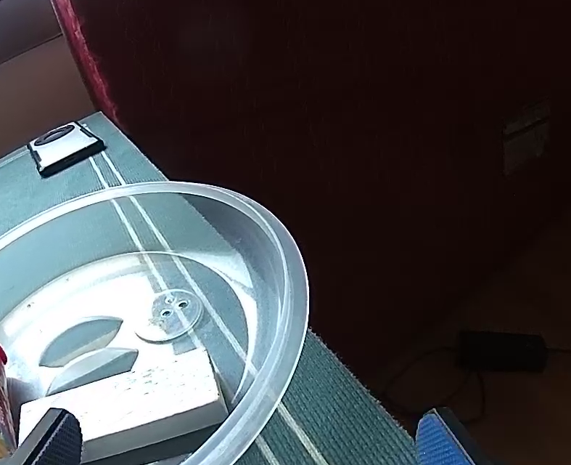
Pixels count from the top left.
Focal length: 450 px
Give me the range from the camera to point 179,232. 28.3 cm
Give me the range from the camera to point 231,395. 17.5 cm
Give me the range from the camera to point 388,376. 91.8 cm
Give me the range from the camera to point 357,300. 84.3 cm
